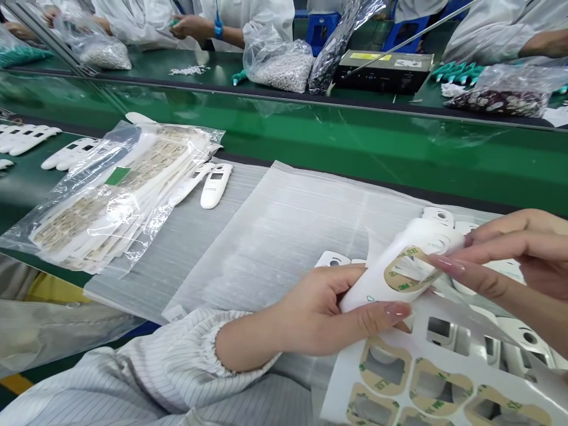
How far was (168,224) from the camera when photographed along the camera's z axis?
1.072 ft

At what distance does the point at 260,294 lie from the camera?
252mm

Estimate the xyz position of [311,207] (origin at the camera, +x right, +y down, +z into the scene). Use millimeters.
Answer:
(47, -12, 316)

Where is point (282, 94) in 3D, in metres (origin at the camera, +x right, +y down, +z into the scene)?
(-0.005, -0.461, 0.528)

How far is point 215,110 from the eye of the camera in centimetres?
114.8

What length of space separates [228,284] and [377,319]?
0.20 metres

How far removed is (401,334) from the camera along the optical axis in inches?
5.36

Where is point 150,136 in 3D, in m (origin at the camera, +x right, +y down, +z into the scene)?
(-0.297, -0.229, 0.409)

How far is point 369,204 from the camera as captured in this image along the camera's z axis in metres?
0.31

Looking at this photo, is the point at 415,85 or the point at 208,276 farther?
the point at 415,85

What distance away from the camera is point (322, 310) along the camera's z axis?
0.14 metres

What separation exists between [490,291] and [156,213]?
1.337 feet

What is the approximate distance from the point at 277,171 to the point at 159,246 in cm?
26.7

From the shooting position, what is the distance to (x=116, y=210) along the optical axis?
32.8 centimetres

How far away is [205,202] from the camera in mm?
339

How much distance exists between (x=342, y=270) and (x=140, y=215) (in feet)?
1.16

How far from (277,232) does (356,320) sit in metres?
0.20

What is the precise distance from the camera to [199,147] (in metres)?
0.39

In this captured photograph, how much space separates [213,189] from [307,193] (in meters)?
0.17
